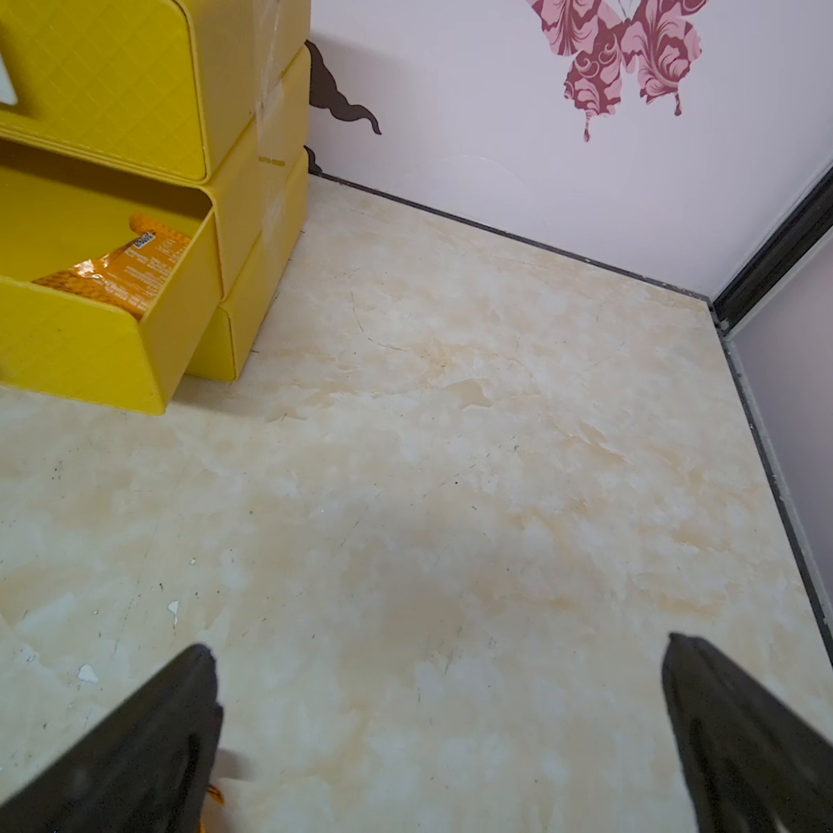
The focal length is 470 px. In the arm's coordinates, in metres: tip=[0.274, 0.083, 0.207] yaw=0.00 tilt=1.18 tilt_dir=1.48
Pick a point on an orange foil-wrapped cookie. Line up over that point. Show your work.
Orange foil-wrapped cookie: pixel (120, 279)
Going straight down, the gripper lands at: (360, 764)
Error right in the picture ≈ -0.167 m
Error up in the picture ≈ 0.189 m
Picture right, in the arm's axes = (cos(yaw), sin(yaw)) = (cos(0.00), sin(0.00)) = (1.000, 0.000)
Picture up, in the arm's axes = (-sin(yaw), cos(yaw)) = (0.000, 1.000)
Move = error right * picture right + error up * picture up = -0.167 * (1.000, 0.000) + 0.189 * (0.000, 1.000) = (-0.167, 0.189) m
Goal = tip + move = (0.274, 0.083) + (-0.167, 0.189) = (0.107, 0.272) m
Length of the move = sqrt((-0.167)^2 + 0.189^2) = 0.252 m
Lined up already (within 0.02 m)? 0.252 >= 0.02, so no
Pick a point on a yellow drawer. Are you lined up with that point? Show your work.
Yellow drawer: pixel (235, 322)
Going straight down, the gripper lands at: (360, 764)
Error right in the picture ≈ -0.118 m
Error up in the picture ≈ 0.216 m
Picture right, in the arm's axes = (cos(yaw), sin(yaw)) = (cos(0.00), sin(0.00)) = (1.000, 0.000)
Picture up, in the arm's axes = (-sin(yaw), cos(yaw)) = (0.000, 1.000)
Move = error right * picture right + error up * picture up = -0.118 * (1.000, 0.000) + 0.216 * (0.000, 1.000) = (-0.118, 0.216) m
Goal = tip + move = (0.274, 0.083) + (-0.118, 0.216) = (0.156, 0.299) m
Length of the move = sqrt((-0.118)^2 + 0.216^2) = 0.246 m
Lined up (within 0.02 m)? 0.246 >= 0.02, so no
